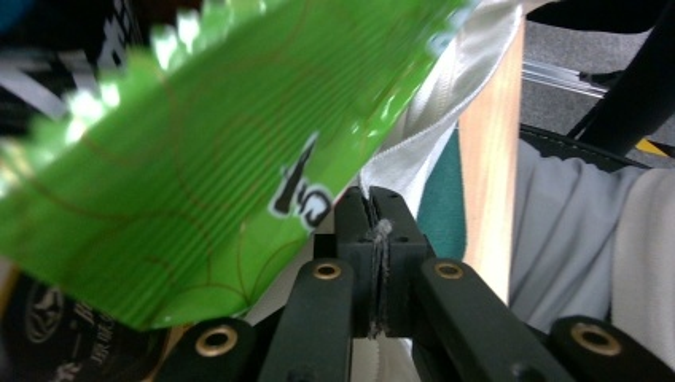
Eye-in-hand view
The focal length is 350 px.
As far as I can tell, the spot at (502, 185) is 8.0 inches from the camera.
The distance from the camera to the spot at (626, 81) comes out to 14.5 inches.
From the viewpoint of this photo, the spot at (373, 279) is 3.2 inches away.
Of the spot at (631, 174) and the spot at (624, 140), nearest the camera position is the spot at (631, 174).
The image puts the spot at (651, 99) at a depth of 13.8 inches.
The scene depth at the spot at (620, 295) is 8.5 inches.
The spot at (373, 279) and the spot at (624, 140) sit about 18.5 inches from each other.
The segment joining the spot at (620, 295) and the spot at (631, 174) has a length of 4.2 inches.
